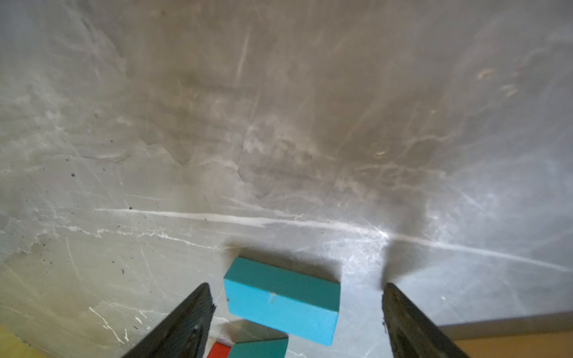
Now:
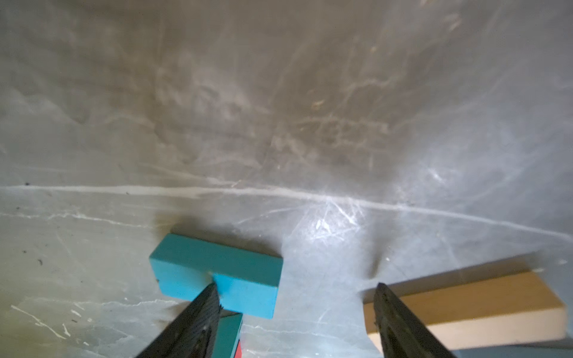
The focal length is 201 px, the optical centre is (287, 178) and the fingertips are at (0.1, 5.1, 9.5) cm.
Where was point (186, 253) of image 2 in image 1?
[250, 275]
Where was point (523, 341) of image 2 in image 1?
out of view
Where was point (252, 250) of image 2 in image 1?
[312, 276]
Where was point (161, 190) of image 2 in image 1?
[233, 218]
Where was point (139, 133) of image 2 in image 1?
[225, 173]
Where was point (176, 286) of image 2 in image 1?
[242, 306]
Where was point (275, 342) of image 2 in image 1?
out of view
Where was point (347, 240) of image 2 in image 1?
[400, 275]
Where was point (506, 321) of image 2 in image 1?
out of view
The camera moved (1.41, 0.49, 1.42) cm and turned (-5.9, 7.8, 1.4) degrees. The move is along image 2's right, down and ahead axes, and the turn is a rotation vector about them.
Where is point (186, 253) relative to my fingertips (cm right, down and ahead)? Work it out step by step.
Match in image 1: (250, 275)
Lens distortion: small
Without the rotation = (250, 275) rotated by (5.9, -7.8, -1.4) degrees = (225, 255)
Shift in x = 225 - 186 = 39 px
Pixels from centre = 225 - 287 = -62 px
Depth = (focal length × move right - pixels from centre × move ahead) / shift = (201 × 1.41 - (-62) × 1.42) / 39 = (283.41 - (-88.04)) / 39 = 371.45 / 39 = 9.5 cm
Right of the camera ≈ -4.8 cm
Down from the camera ≈ 3.3 cm
From the fingertips = (right, down, depth) - fingertips = (-4.8, 3.3, 9.5) - (0.1, 5.1, 9.5) = (-4.9, -1.8, 0.0) cm
Is that point where the fingertips would close? maybe
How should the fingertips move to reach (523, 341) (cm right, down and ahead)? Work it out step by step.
Match in image 1: out of view, so can't triangulate
Depth ≈ 8.8 cm
Right of the camera ≈ 10.3 cm
Down from the camera ≈ 6.7 cm
From the fingertips = (right, down, depth) - fingertips = (10.3, 6.7, 8.8) - (0.1, 5.1, 9.5) = (10.2, 1.6, -0.7) cm
Is that point where the fingertips would close? no
